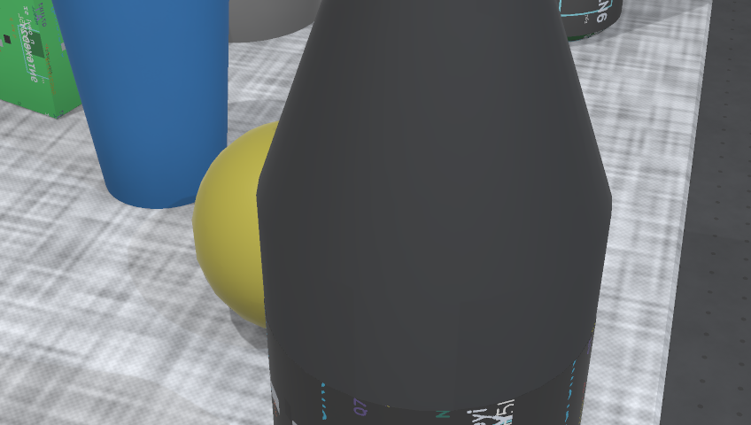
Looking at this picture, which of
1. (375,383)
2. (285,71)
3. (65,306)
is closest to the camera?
(375,383)

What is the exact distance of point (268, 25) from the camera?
0.537 meters

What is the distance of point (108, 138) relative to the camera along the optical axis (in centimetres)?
40.3

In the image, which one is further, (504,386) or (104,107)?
(104,107)

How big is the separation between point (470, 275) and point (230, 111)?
0.338 m

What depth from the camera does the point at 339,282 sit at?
0.535 ft

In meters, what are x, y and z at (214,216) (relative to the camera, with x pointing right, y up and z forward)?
(-0.049, -0.001, 0.329)

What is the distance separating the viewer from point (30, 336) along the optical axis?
36.0cm

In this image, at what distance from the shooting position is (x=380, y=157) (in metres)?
0.156

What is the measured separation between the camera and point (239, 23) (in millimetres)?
533

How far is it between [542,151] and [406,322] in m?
0.033

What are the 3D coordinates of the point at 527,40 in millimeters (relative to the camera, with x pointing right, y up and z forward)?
(22, 24, 154)

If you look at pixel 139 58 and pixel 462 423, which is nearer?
pixel 462 423

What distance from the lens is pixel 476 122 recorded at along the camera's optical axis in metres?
0.153

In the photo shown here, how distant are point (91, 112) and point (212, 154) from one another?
48mm

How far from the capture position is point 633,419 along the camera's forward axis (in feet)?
1.077

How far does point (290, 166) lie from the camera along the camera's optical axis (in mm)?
168

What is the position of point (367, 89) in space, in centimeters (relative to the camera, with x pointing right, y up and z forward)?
(-0.1, 1.7, 15.4)

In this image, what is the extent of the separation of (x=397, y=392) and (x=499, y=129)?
0.151 ft

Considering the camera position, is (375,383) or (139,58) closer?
(375,383)

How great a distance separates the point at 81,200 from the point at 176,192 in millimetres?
40

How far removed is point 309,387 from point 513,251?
4.5 cm

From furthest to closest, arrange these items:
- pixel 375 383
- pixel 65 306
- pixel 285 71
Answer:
pixel 285 71 → pixel 65 306 → pixel 375 383
